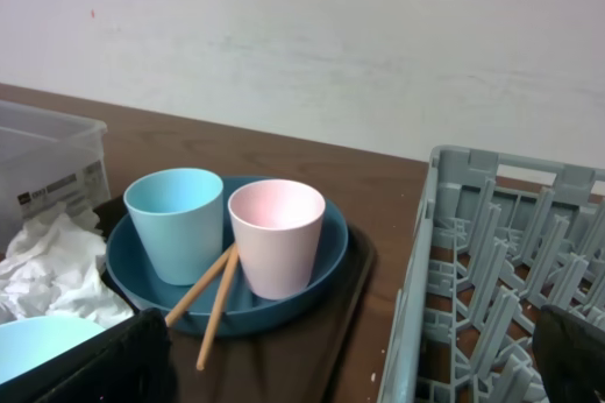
Question: Imagine a barrier running down the right edge of the frame. Which would be nearer to it sideways, the light-blue cup at (173, 199) or the pink cup at (277, 205)?
Answer: The pink cup.

Question: If the photo were rotated 180 degrees, would the light-blue cup at (173, 199) be to the right or left of the pink cup at (277, 205)?
Answer: Right.

